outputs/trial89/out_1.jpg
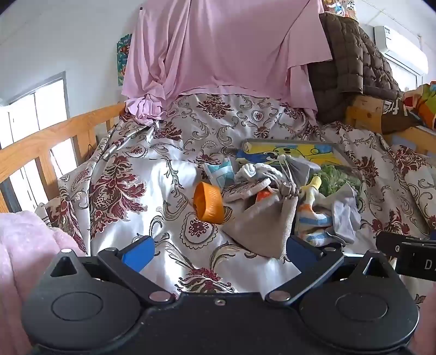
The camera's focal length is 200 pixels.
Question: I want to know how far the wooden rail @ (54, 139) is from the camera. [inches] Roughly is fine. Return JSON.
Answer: {"result_in": 15}

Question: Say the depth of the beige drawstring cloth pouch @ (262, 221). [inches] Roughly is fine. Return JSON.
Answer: {"result_in": 12}

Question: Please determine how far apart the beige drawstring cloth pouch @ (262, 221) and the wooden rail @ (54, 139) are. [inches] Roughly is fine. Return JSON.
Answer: {"result_in": 21}

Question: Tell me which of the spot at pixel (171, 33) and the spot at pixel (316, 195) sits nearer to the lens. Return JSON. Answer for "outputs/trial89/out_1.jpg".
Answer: {"result": "spot at pixel (316, 195)"}

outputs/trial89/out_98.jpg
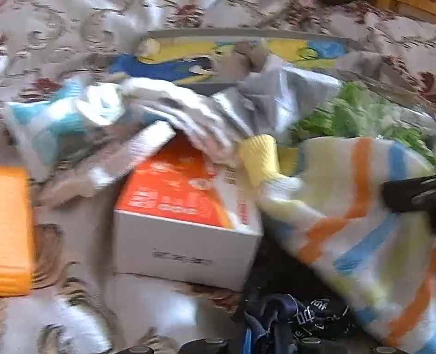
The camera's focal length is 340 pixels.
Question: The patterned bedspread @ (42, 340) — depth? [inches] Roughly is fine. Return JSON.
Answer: {"result_in": 5}

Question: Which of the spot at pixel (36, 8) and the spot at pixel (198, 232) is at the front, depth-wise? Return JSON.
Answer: {"result": "spot at pixel (198, 232)"}

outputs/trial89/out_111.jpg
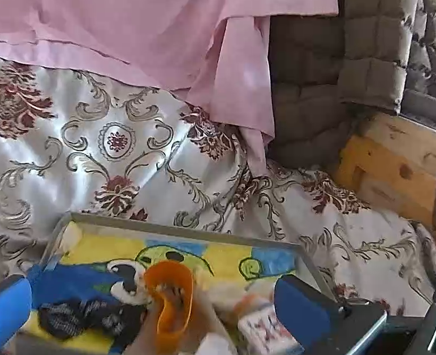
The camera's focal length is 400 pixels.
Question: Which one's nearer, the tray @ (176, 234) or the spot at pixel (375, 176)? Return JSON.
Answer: {"result": "tray @ (176, 234)"}

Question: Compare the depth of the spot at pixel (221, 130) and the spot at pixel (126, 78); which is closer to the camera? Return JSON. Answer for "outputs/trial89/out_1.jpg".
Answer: {"result": "spot at pixel (221, 130)"}

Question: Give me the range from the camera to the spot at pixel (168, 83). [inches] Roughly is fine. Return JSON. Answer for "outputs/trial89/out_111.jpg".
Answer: {"result_in": 39}

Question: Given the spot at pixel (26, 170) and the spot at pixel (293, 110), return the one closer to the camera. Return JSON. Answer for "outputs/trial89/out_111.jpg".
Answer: {"result": "spot at pixel (26, 170)"}

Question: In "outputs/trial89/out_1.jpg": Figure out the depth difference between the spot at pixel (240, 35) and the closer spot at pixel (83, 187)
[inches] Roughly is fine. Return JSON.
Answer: {"result_in": 26}

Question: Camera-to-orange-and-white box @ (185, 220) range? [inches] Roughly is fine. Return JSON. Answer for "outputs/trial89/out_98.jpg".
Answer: {"result_in": 7}

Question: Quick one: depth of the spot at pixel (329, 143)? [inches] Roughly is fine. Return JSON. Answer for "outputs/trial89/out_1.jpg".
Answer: {"result_in": 28}

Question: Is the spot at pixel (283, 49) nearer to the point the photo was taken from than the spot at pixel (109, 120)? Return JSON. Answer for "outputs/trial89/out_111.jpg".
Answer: {"result": false}

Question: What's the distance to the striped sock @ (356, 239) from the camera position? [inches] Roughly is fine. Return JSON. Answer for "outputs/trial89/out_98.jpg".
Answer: {"result_in": 6}

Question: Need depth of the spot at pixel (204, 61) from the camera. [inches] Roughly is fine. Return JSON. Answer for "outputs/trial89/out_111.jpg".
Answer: {"result_in": 38}

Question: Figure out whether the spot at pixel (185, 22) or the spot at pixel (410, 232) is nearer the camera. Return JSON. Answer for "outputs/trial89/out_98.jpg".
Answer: {"result": "spot at pixel (410, 232)"}

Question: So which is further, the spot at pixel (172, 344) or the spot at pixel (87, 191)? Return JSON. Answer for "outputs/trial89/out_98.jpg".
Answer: {"result": "spot at pixel (87, 191)"}

